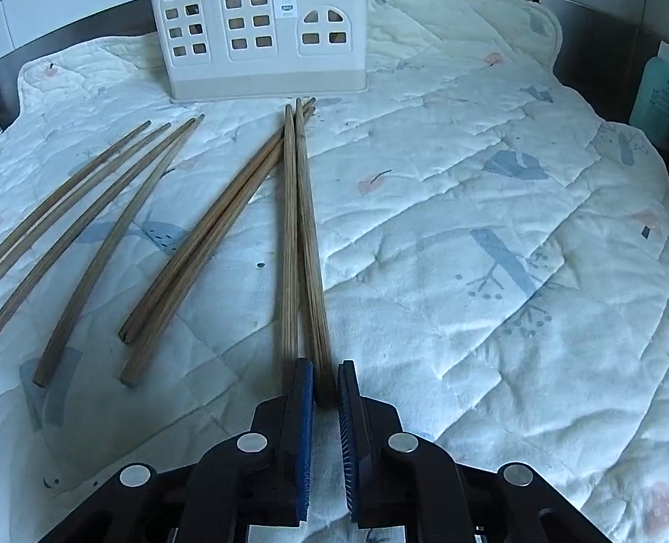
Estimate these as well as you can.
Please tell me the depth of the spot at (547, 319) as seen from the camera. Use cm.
Approximately 13.8 centimeters
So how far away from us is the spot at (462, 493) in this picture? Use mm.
Approximately 58 millimeters
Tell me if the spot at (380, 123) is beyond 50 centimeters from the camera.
No
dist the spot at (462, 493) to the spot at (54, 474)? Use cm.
Approximately 13.8 centimeters
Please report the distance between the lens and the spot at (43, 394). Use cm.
Approximately 11.8 centimeters
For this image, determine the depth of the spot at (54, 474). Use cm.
Approximately 9.6 centimeters
